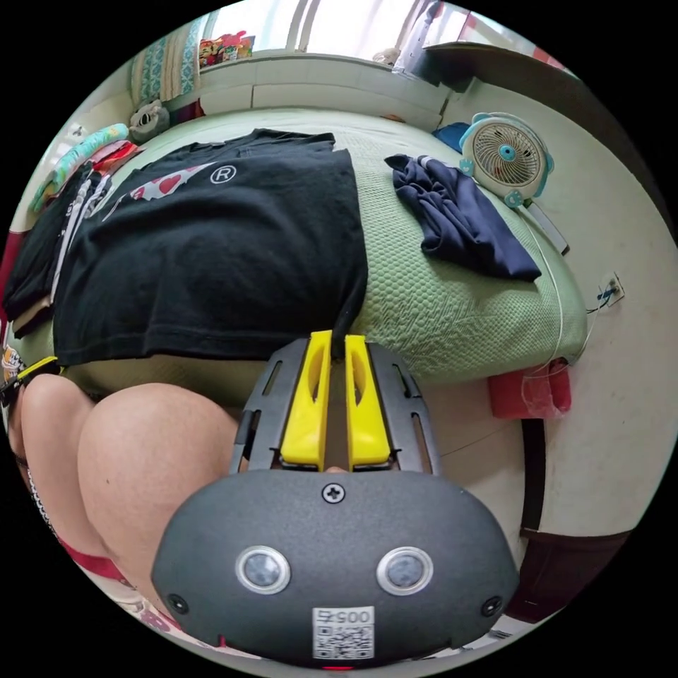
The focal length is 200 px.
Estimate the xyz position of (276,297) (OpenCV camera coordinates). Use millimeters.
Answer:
(-55, -38, 160)

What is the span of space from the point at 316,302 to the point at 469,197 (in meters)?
0.347

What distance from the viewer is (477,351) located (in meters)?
0.217

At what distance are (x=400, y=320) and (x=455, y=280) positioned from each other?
0.093 meters

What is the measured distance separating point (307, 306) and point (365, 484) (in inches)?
5.66

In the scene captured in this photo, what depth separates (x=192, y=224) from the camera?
0.162m

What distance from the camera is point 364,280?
0.566ft

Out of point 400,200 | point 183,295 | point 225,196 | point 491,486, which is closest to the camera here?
point 183,295

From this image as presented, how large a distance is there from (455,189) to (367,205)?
0.196 meters

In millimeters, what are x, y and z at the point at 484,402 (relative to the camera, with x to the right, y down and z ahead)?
(638, 264, 720)

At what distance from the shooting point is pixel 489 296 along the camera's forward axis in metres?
0.215

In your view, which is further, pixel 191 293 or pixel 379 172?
pixel 379 172

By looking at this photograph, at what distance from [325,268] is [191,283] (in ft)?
0.414

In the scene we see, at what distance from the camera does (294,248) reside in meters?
0.168

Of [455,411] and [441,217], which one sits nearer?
[441,217]

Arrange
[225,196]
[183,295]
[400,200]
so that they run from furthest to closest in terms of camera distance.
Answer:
[400,200]
[225,196]
[183,295]

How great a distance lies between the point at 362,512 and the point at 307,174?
1.028ft

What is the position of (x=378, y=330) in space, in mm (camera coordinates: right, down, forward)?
(35, -11, 181)

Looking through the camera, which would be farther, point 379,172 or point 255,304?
point 379,172

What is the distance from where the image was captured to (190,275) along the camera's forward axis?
145mm

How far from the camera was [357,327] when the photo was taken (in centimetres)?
17.7

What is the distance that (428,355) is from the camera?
19.9 cm

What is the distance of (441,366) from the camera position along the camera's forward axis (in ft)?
0.687
